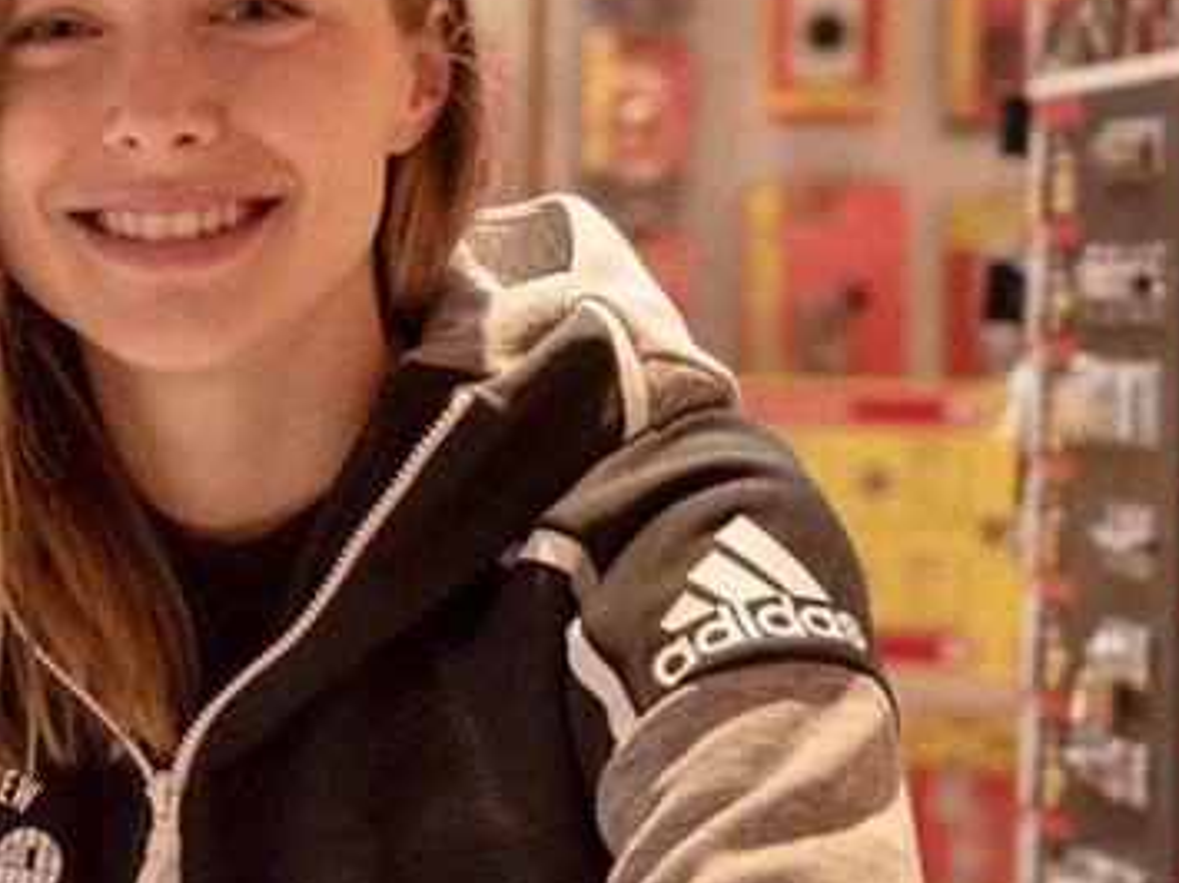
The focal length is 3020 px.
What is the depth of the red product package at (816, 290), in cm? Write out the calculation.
Opposite edges: (826, 179), (826, 378)
Physical size ≈ 29.1 cm
Size in the image = 378 - 179 = 199 px
Distance = focal length · physical size / size in the image = 3020 · 29.1 / 199 = 441.6 cm
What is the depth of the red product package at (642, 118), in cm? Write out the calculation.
Opposite edges: (635, 31), (635, 189)
Physical size ≈ 23.3 cm
Size in the image = 189 - 31 = 158 px
Distance = focal length · physical size / size in the image = 3020 · 23.3 / 158 = 445.4 cm
